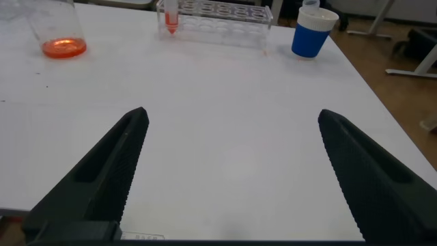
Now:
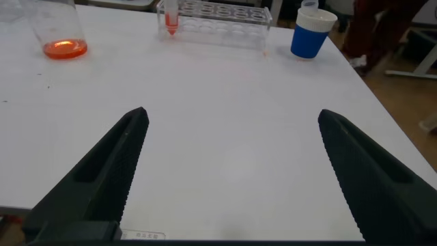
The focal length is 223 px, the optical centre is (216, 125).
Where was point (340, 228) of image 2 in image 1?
[340, 229]
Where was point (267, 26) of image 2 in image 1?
[268, 25]
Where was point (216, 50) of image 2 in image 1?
[216, 49]
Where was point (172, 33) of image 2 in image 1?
[172, 32]
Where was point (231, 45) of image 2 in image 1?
[231, 44]
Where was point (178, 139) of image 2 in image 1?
[178, 139]
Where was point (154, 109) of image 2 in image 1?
[154, 109]
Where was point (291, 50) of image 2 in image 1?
[292, 50]
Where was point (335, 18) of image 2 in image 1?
[337, 17]
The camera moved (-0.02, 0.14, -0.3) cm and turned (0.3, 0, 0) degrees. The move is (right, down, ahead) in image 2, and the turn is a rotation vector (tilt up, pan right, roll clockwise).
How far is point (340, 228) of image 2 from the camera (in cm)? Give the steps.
Match in image 1: (340, 229)
Lens distortion: small
Corrected for the turn = (340, 229) rotated by (-0.3, 0, 0) degrees = (340, 230)
Parallax in y = 230 - 228 = 2 px, too small to triangulate
Depth by eye ≈ 23.1 cm
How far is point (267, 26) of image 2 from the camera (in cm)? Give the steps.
Match in image 1: (268, 25)
Lens distortion: small
Corrected for the turn = (268, 25) rotated by (-0.3, 0, 0) degrees = (268, 26)
Parallax in x = 268 - 267 = 1 px, too small to triangulate
Depth by eye ≈ 48.8 cm
